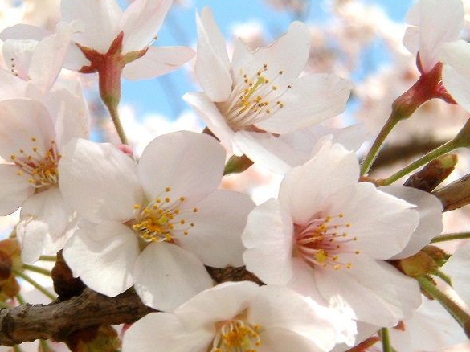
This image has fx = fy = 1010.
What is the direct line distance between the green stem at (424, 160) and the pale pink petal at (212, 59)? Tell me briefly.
Best guess: 3.8 centimeters.
